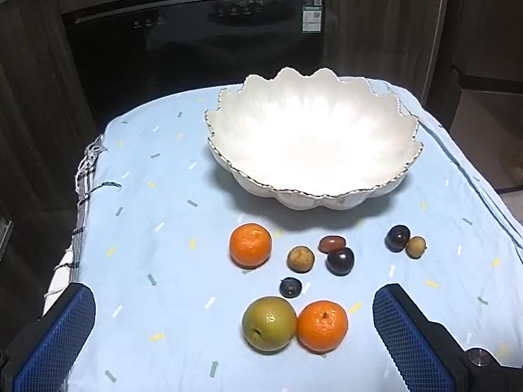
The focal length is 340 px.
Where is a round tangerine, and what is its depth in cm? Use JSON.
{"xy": [322, 326], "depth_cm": 26.1}
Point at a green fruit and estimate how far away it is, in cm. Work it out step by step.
Location: (268, 323)
Edges: (241, 324), (297, 324)
Size in the image = 297 − 241 = 56 px
Actual size ≈ 4.7 cm
Depth = focal length × actual size / size in the image = 340 × 4.7 / 56 = 28.5 cm
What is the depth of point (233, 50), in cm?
73.2
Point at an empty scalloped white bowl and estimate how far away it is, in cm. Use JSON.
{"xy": [315, 140], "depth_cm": 48.3}
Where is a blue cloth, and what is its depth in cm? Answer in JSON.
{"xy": [156, 366], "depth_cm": 27.4}
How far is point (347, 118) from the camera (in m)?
0.501
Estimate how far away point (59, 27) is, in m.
0.637
